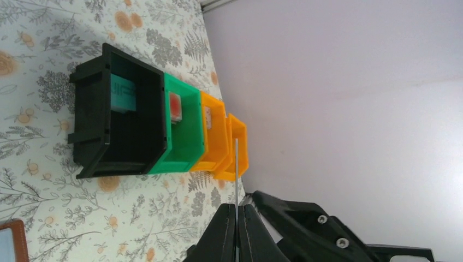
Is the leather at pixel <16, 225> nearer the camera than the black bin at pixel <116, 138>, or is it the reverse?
leather
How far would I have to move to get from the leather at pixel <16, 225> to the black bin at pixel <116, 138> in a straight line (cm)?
17.2
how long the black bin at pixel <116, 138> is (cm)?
18.6
